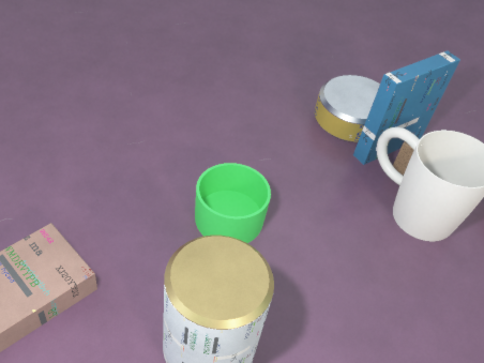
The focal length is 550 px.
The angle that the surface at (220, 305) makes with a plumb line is 90 deg.
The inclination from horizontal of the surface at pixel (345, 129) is 90 deg.
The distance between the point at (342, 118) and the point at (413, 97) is 7.7cm.
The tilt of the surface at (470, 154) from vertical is 2 deg.
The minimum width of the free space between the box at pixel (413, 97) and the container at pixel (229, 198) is 13.5cm.
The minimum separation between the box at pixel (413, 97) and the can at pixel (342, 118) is 0.5cm.
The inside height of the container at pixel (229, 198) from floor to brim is 3.6cm.
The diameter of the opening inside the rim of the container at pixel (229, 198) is 6.3cm.
